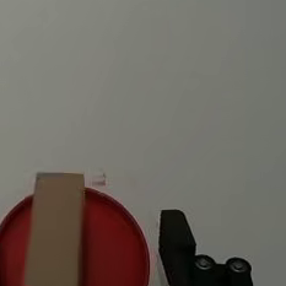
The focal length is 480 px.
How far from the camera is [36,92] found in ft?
0.831

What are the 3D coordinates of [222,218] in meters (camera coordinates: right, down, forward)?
(0.035, 0.034, 0.227)

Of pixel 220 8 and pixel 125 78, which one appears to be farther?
pixel 220 8

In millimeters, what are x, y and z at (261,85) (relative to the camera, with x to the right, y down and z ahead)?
(64, -32, 277)

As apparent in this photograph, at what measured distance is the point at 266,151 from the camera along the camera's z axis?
0.826 feet

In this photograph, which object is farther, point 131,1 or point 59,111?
point 131,1

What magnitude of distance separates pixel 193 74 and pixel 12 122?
10.4 centimetres

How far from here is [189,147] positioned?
9.75 inches

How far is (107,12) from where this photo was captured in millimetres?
289

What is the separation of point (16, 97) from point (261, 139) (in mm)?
127

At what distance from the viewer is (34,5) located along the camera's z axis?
0.284 m

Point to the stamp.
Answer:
(55, 243)

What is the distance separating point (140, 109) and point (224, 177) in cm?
5.4

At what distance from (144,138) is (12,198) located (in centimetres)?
7.3

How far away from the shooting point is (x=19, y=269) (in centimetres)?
19.0

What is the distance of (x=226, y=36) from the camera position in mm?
294

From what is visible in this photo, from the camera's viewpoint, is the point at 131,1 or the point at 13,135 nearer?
the point at 13,135

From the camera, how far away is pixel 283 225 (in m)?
0.231
